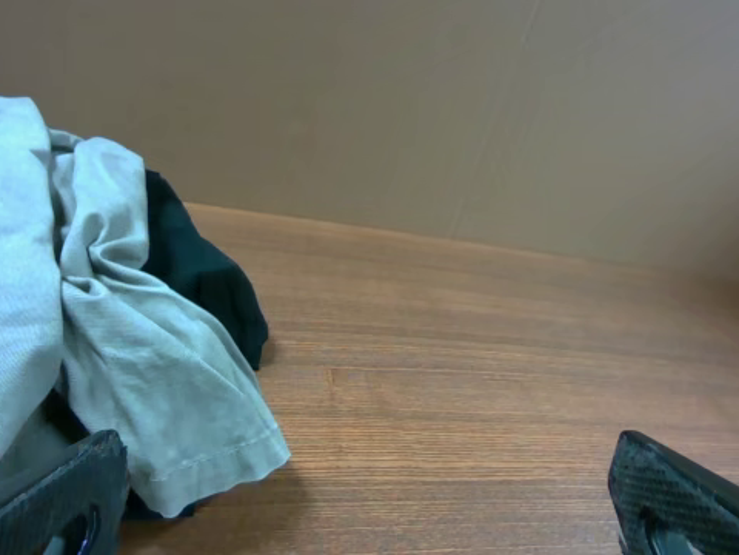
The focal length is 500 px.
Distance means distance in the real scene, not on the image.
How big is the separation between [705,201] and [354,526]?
69.3 cm

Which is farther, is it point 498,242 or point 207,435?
point 498,242

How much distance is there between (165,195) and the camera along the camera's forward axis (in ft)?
1.228

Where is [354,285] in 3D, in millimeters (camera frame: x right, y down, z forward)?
(-15, 9, 507)

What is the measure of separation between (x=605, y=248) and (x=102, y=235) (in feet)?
2.213

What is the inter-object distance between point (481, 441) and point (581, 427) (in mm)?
97

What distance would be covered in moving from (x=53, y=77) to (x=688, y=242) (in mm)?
846

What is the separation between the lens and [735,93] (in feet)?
2.030

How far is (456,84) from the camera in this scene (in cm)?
56.2

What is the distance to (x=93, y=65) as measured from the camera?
1.642 feet

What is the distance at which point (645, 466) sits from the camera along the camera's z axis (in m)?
0.084

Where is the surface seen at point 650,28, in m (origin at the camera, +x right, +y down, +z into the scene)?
(0.319, -0.283, 0.560)

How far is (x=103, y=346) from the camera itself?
0.202 m

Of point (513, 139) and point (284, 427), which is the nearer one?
point (284, 427)

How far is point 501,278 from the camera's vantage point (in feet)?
1.983

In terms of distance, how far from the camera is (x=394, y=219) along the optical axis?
646 mm

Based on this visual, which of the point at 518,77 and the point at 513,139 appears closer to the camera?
the point at 518,77

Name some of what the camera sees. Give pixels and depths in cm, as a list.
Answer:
- wall (527,107): 58.9 cm
